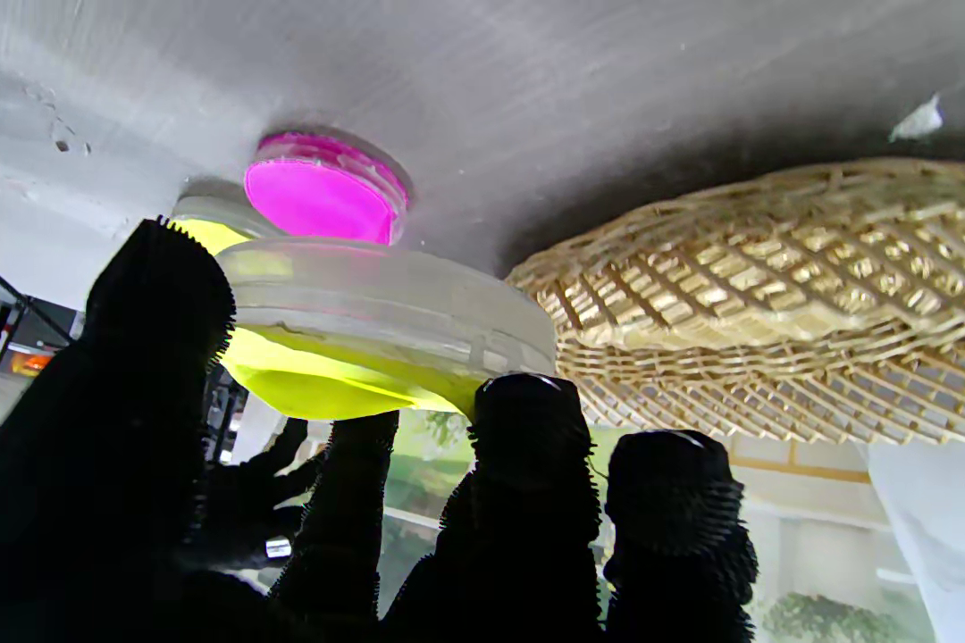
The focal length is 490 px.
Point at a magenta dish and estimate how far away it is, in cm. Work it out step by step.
Location: (324, 191)
Opposite edges: (245, 177), (406, 198)
Size in pixels = √((406 - 245)² + (198 - 177)²) = 162 px
True size ≈ 8.7 cm
Depth = focal length × true size / size in pixels = 490 × 8.7 / 162 = 26.3 cm
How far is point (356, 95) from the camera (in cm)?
21.1
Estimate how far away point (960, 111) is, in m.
0.156
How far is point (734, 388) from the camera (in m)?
0.346
